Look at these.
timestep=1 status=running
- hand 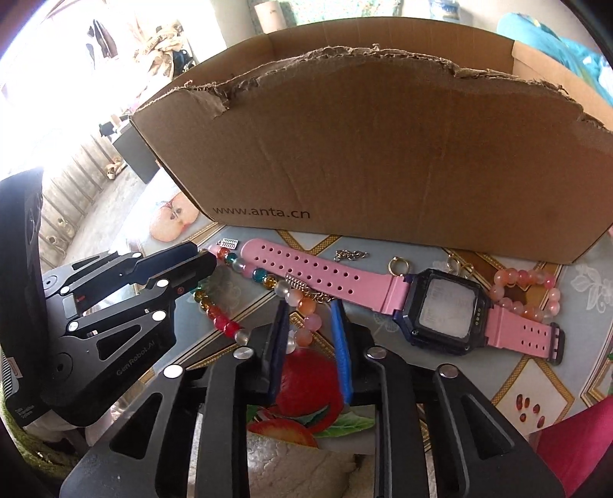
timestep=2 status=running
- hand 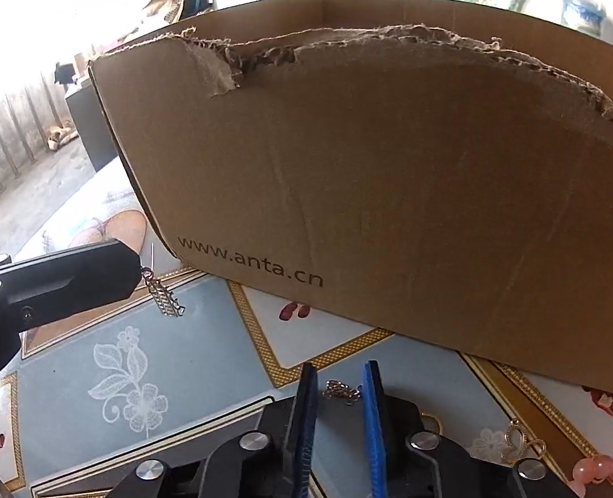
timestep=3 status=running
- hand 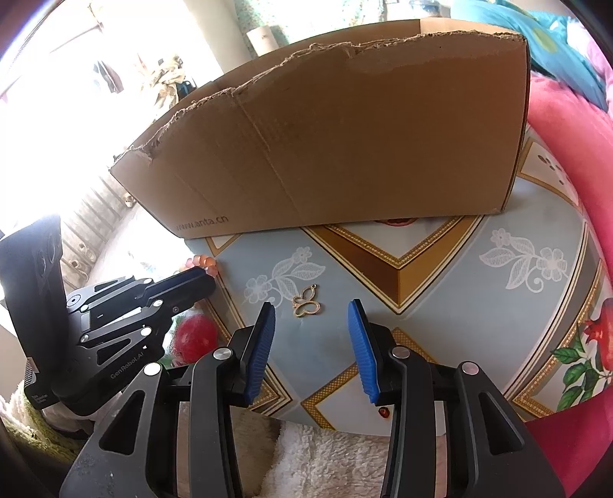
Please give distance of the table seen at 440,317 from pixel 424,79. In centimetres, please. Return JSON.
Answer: {"answer_cm": 11.4}
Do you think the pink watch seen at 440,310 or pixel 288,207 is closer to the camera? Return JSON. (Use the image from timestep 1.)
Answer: {"answer": "pink watch seen at 440,310"}
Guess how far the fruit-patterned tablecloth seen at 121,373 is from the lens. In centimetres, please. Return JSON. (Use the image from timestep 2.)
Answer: {"answer_cm": 13.6}
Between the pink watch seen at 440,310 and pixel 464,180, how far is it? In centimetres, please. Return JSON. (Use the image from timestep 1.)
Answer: {"answer_cm": 6.6}
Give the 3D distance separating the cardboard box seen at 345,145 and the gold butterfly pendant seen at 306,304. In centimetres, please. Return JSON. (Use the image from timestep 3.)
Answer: {"answer_cm": 9.3}
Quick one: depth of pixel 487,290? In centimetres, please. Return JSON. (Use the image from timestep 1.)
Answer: {"answer_cm": 11.7}
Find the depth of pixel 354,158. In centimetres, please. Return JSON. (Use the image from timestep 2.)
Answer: {"answer_cm": 8.4}
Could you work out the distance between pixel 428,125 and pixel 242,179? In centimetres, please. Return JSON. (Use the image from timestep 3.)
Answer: {"answer_cm": 11.0}
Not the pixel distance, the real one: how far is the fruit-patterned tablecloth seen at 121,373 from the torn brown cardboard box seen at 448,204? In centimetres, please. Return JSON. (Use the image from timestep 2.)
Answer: {"answer_cm": 14.9}
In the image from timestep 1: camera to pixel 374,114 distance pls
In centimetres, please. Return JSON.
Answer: {"answer_cm": 7.0}
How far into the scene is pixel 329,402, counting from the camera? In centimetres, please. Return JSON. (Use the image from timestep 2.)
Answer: {"answer_cm": 11.9}
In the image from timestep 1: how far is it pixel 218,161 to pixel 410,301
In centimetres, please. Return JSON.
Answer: {"answer_cm": 12.5}
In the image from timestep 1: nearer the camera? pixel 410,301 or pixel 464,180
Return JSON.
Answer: {"answer": "pixel 464,180"}
